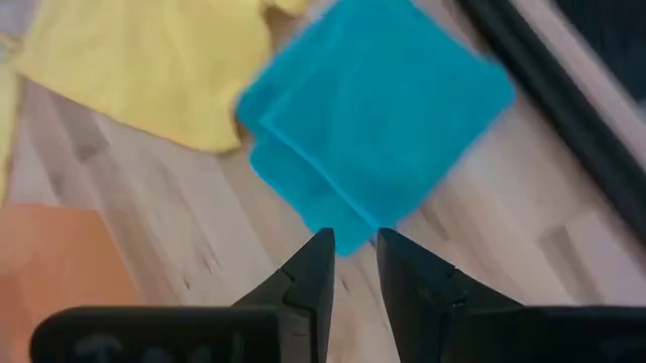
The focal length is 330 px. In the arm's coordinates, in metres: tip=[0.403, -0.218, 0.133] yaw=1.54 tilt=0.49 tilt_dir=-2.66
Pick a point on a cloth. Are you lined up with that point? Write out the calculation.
Cloth: pixel (366, 109)
Going straight down, the gripper lands at: (385, 220)
Offset right in the image ≈ -0.012 m
Offset up in the image ≈ 0.080 m
Image right, in the arm's axes = (cos(yaw), sin(yaw)) = (cos(1.54), sin(1.54)) = (0.031, 1.000)
Image up, in the arm's axes = (-sin(yaw), cos(yaw)) = (-1.000, 0.031)
Move = offset right × image right + offset up × image up = -0.012 × (0.031, 1.000) + 0.080 × (-1.000, 0.031) = (-0.080, -0.010) m
Goal = tip + move = (0.403, -0.218) + (-0.080, -0.010) = (0.323, -0.228) m
Distance to move = √((-0.080)² + (-0.010)²) = 0.081 m
Lined up (within 0.02 m)? 0.081 ≥ 0.02, so no
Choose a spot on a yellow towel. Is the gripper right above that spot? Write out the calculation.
Yellow towel: pixel (155, 61)
Going straight down, the gripper lands at: (385, 220)
Offset right in the image ≈ -0.205 m
Offset up in the image ≈ 0.143 m
Image right, in the arm's axes = (cos(yaw), sin(yaw)) = (cos(1.54), sin(1.54)) = (0.031, 1.000)
Image up, in the arm's axes = (-sin(yaw), cos(yaw)) = (-1.000, 0.031)
Move = offset right × image right + offset up × image up = -0.205 × (0.031, 1.000) + 0.143 × (-1.000, 0.031) = (-0.149, -0.201) m
Goal = tip + move = (0.403, -0.218) + (-0.149, -0.201) = (0.254, -0.419) m
Distance to move = √((-0.149)² + (-0.201)²) = 0.250 m
Lined up (within 0.02 m)? 0.250 ≥ 0.02, so no
